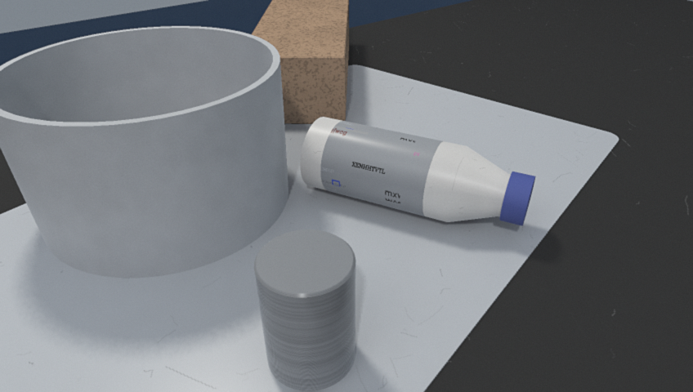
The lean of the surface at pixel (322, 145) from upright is 43°.
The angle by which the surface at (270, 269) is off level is 0°.
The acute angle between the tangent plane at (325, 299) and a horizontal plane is 90°.
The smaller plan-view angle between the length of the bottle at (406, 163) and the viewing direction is 64°.
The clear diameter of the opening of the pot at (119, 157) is 15.2 cm.
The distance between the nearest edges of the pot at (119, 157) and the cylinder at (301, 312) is 6.5 cm.
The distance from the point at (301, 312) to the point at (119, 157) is 11.6 cm.
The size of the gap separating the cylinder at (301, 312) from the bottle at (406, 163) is 8.9 cm.
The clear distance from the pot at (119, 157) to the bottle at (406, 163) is 0.9 cm.
